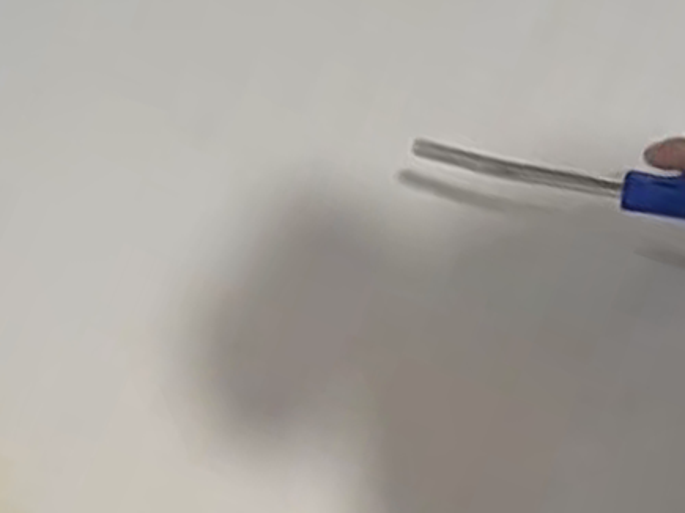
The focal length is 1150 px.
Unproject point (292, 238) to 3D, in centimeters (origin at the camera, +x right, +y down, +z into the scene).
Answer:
(-2.6, -0.9, 61.4)

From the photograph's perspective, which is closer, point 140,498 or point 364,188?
point 140,498

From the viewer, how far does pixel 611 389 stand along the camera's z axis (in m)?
0.558

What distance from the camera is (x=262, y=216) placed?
625 millimetres

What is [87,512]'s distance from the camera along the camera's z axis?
0.564 m

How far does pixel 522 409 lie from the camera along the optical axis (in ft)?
1.840

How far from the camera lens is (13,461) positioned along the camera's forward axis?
1.958ft

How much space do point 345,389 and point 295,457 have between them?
0.044 m

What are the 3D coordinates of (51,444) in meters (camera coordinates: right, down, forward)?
(-0.147, 0.096, 0.592)

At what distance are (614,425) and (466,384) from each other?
0.077m

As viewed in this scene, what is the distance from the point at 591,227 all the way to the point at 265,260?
171mm

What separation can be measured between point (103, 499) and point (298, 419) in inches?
4.01

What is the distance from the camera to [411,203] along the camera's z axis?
0.619 metres

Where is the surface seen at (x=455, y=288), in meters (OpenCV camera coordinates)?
(0.059, 0.017, 0.593)

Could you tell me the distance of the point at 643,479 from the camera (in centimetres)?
54.1

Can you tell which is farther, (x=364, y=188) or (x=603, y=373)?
(x=364, y=188)

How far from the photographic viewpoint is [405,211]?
61.7cm

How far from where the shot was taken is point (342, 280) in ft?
1.966

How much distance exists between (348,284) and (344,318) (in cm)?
1.9

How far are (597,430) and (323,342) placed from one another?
14.5cm
